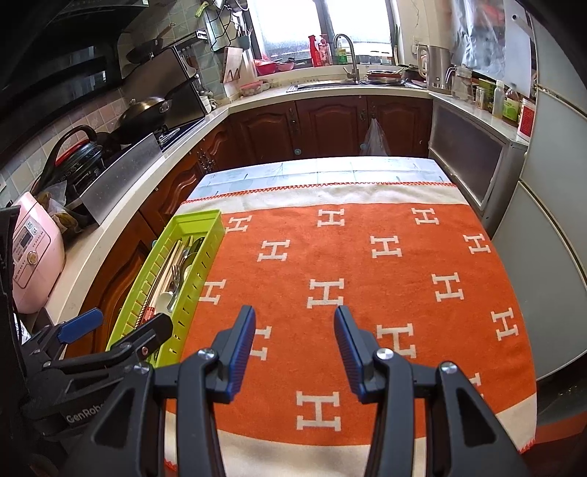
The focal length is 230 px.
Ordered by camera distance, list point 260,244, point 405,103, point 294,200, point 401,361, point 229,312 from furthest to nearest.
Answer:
1. point 405,103
2. point 294,200
3. point 260,244
4. point 229,312
5. point 401,361

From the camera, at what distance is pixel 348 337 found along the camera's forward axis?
9.3cm

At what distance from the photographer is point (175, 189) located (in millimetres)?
633

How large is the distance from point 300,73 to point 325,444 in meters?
1.77

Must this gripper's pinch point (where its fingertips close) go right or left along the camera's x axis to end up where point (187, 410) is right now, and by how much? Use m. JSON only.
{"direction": "left", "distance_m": 0.034}

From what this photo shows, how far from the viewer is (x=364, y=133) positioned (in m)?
1.03

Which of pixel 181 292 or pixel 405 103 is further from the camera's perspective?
pixel 405 103

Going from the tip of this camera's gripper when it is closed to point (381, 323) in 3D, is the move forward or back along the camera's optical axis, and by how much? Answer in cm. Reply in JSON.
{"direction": "forward", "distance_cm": 11.8}

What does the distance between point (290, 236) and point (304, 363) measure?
20.7 centimetres

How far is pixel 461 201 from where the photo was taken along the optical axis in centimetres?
36.0

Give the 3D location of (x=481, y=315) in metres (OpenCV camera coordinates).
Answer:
(0.250, 0.084, 0.214)

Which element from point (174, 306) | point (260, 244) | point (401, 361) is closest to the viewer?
point (401, 361)

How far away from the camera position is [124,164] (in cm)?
43.3

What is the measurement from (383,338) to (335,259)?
0.443 feet

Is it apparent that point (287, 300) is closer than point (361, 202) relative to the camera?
Yes

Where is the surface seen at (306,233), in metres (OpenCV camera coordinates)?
(0.019, -0.033, 0.370)

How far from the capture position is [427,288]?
0.26 metres

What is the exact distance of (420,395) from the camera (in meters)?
0.06

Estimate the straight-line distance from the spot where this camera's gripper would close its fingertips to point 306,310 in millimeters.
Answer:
153

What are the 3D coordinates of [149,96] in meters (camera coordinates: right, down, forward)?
(-0.737, -0.800, 0.752)

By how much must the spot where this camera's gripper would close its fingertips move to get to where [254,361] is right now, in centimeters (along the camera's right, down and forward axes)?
(-4.9, 9.2, 11.2)

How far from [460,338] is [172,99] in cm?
131.7

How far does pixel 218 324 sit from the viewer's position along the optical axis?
11.11 inches

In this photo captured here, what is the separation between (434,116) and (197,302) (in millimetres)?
1288

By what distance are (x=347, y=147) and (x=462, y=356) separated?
1.16 meters

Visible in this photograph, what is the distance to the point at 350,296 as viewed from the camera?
0.918 ft
